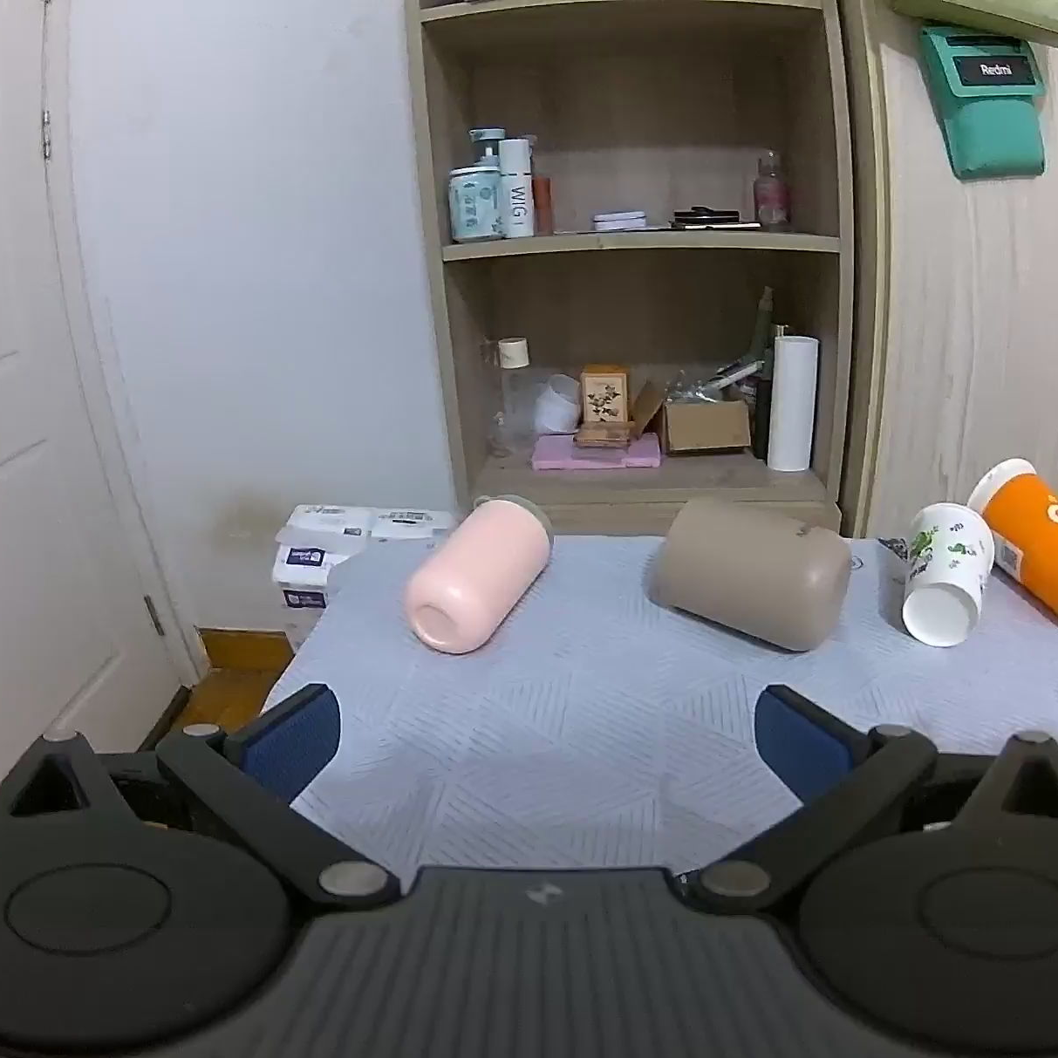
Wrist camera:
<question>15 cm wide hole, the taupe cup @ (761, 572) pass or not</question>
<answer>Yes.</answer>
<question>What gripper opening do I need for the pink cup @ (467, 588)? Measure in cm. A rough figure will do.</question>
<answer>Approximately 6 cm.</answer>
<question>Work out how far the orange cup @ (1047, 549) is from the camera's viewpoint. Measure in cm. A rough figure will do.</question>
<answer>Approximately 36 cm.</answer>
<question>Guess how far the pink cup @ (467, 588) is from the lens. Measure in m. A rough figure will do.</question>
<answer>Approximately 0.38 m.</answer>
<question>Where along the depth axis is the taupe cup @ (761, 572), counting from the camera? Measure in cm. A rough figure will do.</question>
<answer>Approximately 36 cm.</answer>
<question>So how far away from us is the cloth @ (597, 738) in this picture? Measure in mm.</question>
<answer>Approximately 327 mm.</answer>
